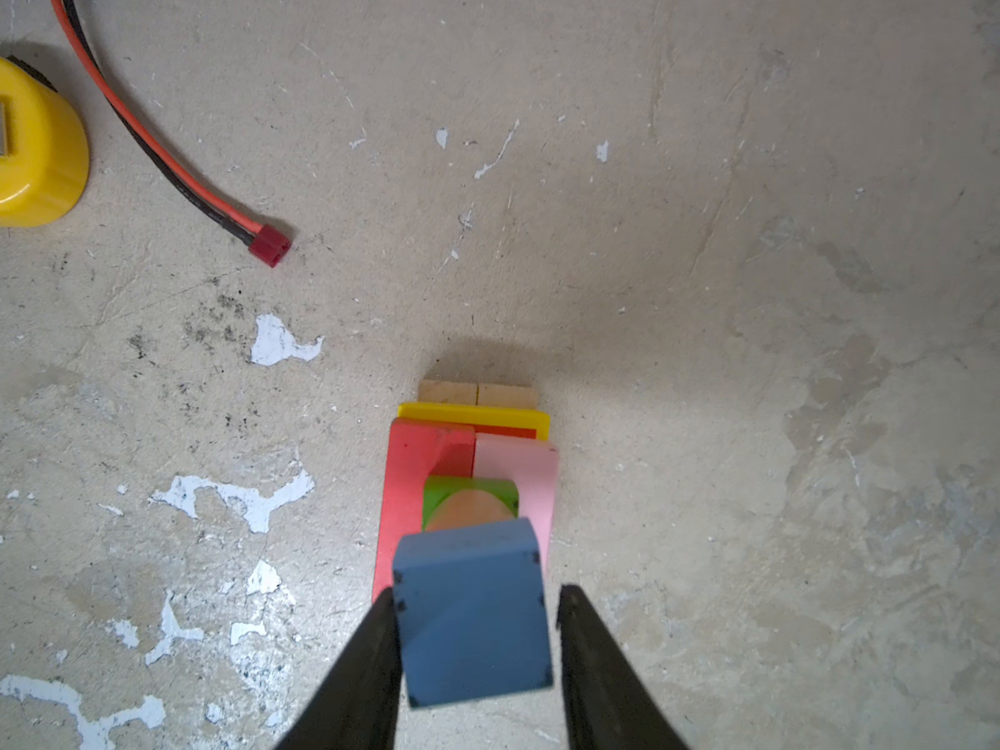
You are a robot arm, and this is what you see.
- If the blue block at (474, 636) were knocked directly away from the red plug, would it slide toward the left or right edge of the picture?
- right
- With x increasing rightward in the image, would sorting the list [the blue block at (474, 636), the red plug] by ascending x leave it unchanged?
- no
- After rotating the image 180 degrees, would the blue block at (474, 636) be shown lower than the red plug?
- no
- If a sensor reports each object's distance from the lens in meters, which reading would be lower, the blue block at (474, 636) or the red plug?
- the blue block
